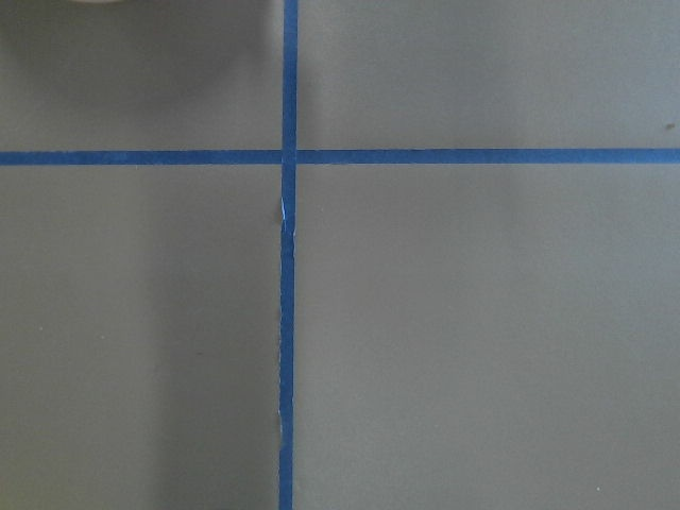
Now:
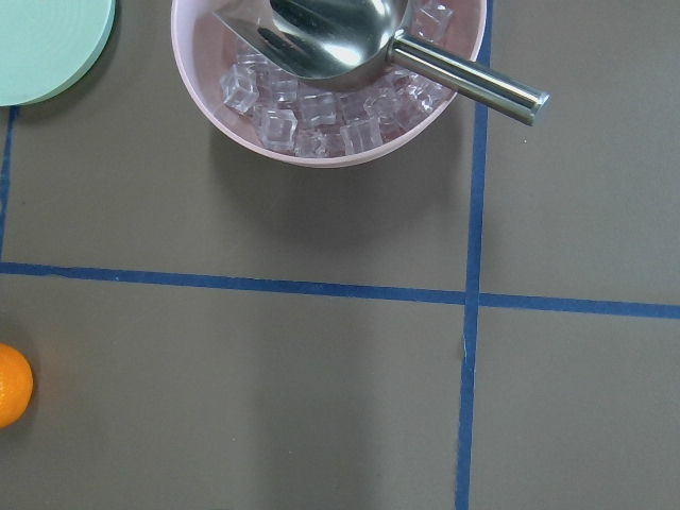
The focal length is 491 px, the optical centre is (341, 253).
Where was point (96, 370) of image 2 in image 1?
out of view
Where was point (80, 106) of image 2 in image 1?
out of view
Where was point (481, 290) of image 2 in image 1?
[299, 147]
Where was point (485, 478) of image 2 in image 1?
[309, 347]
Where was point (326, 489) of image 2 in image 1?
[143, 373]
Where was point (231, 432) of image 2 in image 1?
[36, 322]
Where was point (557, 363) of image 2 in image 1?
[380, 220]
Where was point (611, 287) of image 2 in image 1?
[435, 134]
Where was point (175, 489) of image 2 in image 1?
out of view
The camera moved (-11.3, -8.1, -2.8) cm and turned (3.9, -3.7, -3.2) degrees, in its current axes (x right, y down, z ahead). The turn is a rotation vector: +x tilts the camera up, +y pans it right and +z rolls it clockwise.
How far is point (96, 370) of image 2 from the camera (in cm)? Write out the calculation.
Same point in image 1: out of view, so can't triangulate
Estimated depth ≈ 40.7 cm
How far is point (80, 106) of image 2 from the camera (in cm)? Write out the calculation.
Same point in image 1: out of view, so can't triangulate
Estimated depth ≈ 42.8 cm
